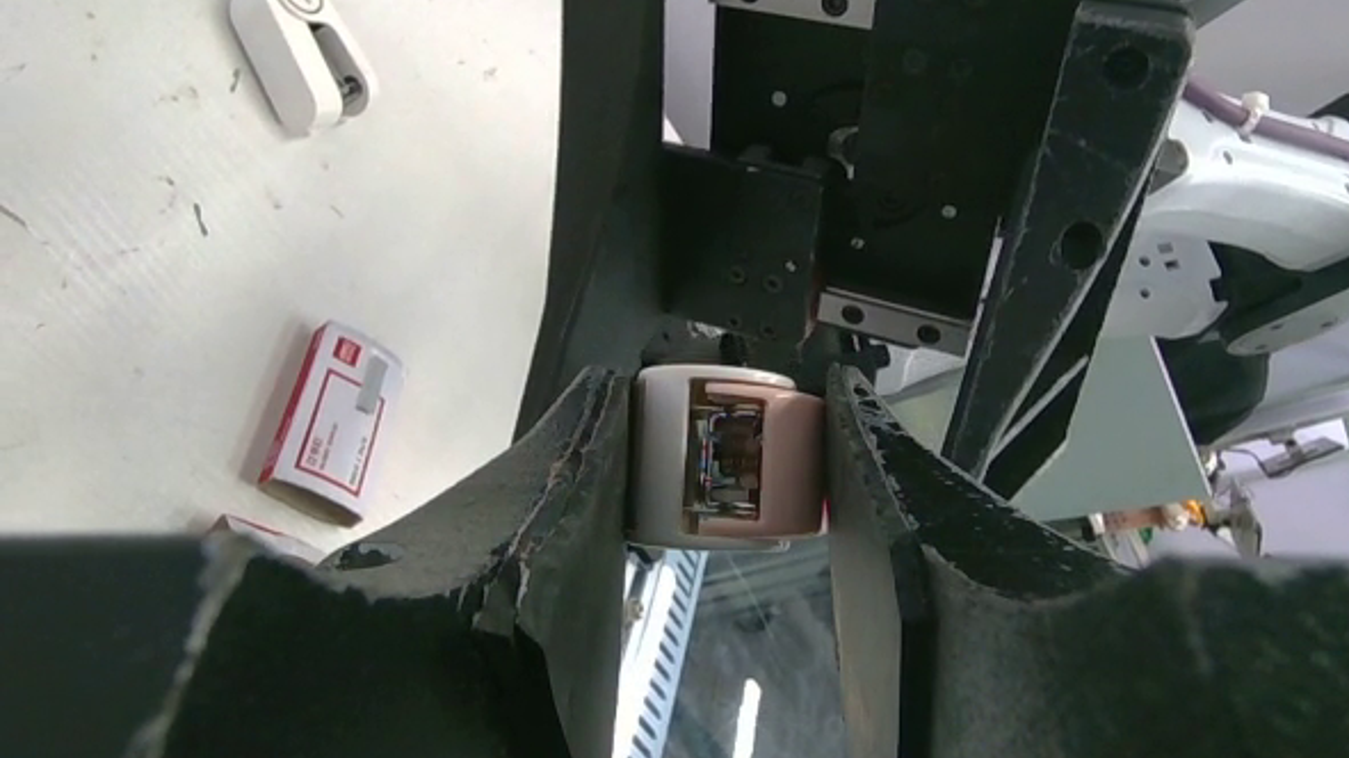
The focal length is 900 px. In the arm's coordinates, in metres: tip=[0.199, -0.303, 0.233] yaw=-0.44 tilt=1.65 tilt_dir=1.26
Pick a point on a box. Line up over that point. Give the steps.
Box: at (322, 466)
Spot straight below the gripper: (12, 675)
Error right in the picture ≈ 0.046 m
Error up in the picture ≈ 0.088 m
Picture right, in the arm's axes = (cos(yaw), sin(yaw)) = (cos(-0.44), sin(-0.44)) = (0.905, -0.426)
Picture up, in the arm's axes = (-sin(yaw), cos(yaw)) = (0.426, 0.905)
Move = error right × picture right + error up × picture up = 0.046 × (0.905, -0.426) + 0.088 × (0.426, 0.905) = (0.079, 0.060) m
New position = tip + move = (0.199, -0.303) + (0.079, 0.060) = (0.278, -0.243) m
Length of the move = √(0.079² + 0.060²) = 0.099 m
Lined up before the move (within 0.02 m)? 0.099 ≥ 0.02, so no
